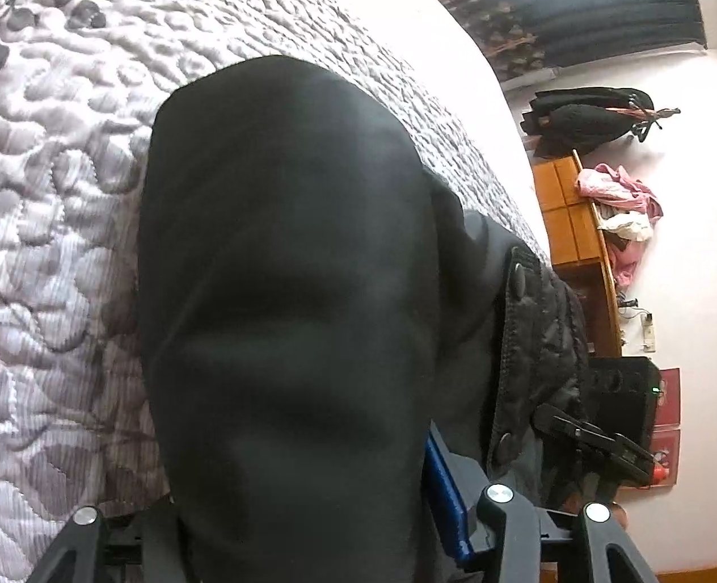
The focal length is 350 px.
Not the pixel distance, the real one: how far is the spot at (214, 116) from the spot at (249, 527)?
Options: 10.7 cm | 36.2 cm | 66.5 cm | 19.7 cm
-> 10.7 cm
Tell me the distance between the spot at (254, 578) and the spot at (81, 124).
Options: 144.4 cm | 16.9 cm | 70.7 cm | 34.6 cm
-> 16.9 cm
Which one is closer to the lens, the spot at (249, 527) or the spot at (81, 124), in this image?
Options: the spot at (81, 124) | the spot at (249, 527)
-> the spot at (249, 527)
